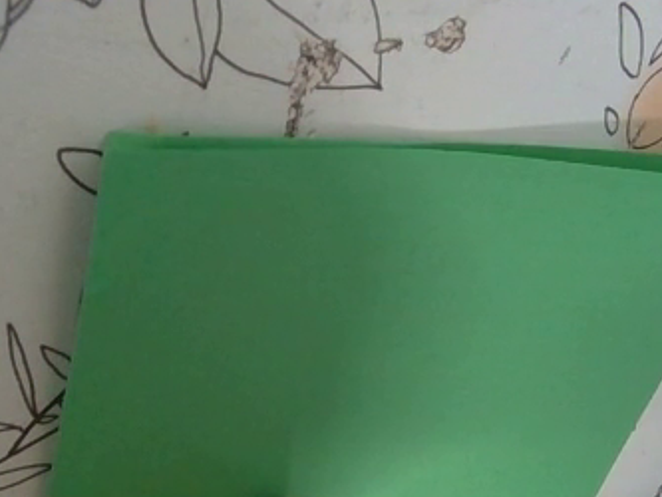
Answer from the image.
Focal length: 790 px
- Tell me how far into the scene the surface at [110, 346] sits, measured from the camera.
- 67 mm.
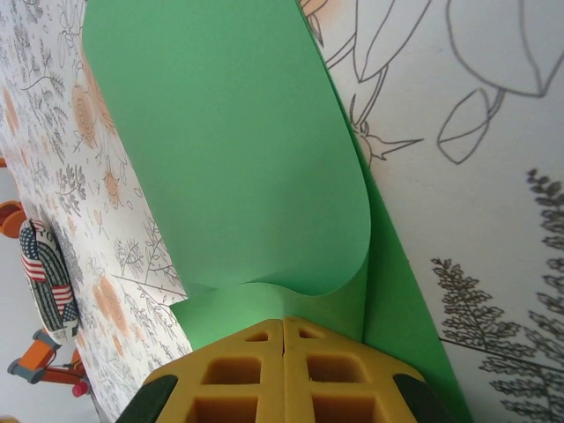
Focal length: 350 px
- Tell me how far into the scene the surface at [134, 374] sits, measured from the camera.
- 269 mm.
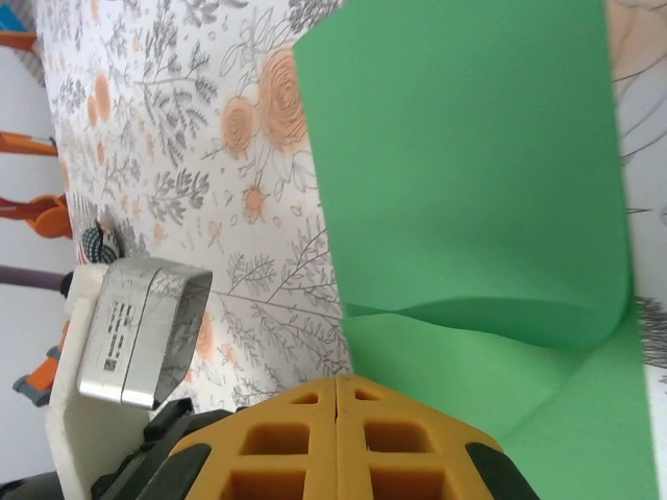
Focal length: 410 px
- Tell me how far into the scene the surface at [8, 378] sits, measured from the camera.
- 566 mm.
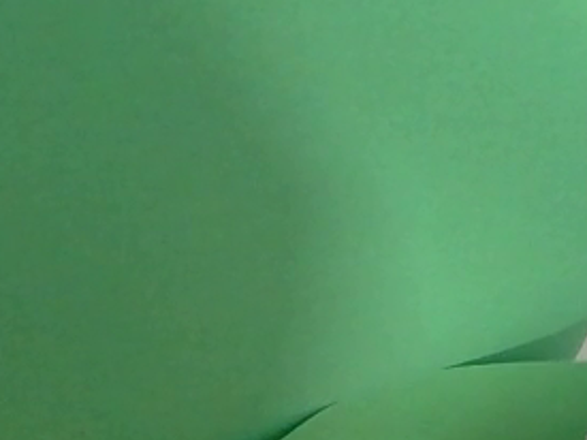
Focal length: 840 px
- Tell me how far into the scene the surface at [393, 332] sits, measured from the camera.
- 94 mm.
